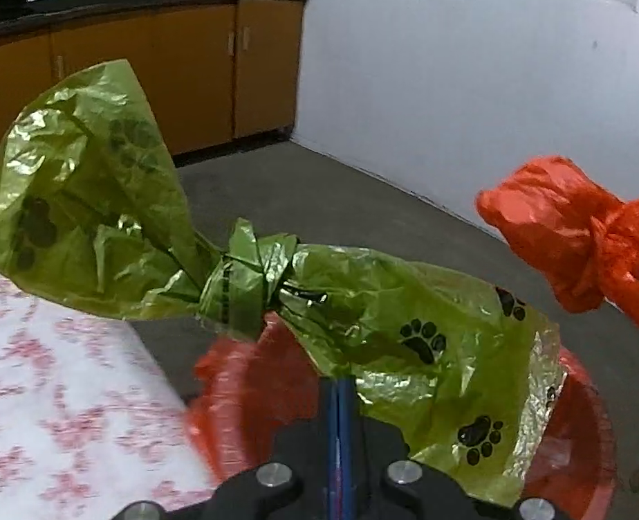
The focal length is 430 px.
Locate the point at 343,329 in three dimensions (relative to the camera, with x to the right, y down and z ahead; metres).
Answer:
(0.007, 0.020, 0.122)

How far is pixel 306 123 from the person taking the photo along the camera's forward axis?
2.088 metres

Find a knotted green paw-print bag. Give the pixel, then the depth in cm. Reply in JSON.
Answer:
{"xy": [229, 262], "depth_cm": 11.8}

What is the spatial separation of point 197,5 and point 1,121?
0.892m

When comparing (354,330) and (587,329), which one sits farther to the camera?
(587,329)

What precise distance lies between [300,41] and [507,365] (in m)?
2.095

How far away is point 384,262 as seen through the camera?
129 millimetres

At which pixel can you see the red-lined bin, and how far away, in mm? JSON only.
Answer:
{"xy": [581, 457], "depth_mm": 238}

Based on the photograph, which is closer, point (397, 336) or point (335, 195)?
point (397, 336)

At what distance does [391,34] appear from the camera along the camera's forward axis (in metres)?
1.535

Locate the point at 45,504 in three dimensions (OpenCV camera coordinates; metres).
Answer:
(-0.156, 0.132, 0.171)

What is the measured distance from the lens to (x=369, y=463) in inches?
3.24

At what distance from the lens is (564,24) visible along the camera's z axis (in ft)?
3.379

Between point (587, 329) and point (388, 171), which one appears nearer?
point (587, 329)

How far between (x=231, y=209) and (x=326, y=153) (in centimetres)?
72.3

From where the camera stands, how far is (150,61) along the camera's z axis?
1.475m

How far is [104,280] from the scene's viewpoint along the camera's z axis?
0.102 meters

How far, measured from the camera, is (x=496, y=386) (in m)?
0.129

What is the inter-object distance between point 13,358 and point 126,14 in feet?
5.046
